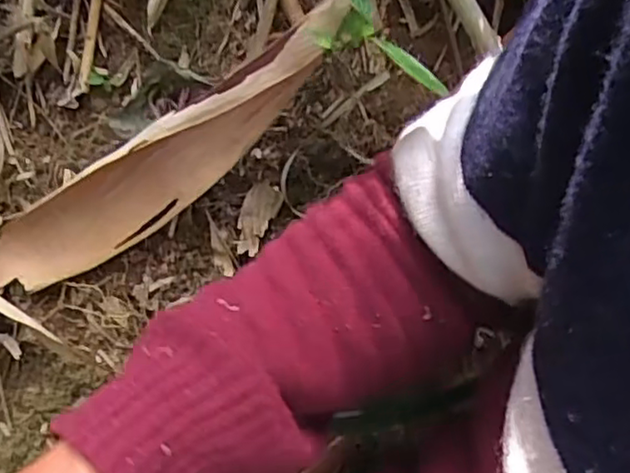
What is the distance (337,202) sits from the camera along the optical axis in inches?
13.10

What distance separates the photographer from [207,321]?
0.276 meters

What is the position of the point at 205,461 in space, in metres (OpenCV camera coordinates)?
(-0.044, 0.091, 0.264)

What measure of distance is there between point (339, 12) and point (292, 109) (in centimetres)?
7.7

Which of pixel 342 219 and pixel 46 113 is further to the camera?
pixel 46 113

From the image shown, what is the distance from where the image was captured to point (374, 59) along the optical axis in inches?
15.49

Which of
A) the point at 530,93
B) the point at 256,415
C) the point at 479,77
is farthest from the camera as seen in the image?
the point at 479,77

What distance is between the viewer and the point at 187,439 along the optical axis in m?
0.259

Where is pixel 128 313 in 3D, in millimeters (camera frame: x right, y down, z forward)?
(-113, 47, 397)

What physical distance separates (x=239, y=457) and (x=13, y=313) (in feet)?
0.585

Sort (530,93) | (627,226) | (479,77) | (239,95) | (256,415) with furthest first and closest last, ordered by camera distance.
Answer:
(239,95) > (479,77) > (256,415) > (530,93) > (627,226)

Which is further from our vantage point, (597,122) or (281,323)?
(281,323)

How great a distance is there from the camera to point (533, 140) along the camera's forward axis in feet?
0.761

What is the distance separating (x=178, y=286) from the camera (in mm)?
413

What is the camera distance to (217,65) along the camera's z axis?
400 millimetres

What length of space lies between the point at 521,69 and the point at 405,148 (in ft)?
0.281

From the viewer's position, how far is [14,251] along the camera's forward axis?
0.394 m

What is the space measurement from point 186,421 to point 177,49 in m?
0.242

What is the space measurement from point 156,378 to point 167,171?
15.9cm

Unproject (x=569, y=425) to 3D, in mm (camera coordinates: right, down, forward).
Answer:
(78, 58, 210)

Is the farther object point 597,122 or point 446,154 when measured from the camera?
point 446,154

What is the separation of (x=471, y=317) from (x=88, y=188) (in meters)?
0.233

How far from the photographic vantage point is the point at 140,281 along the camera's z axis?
41.1 centimetres
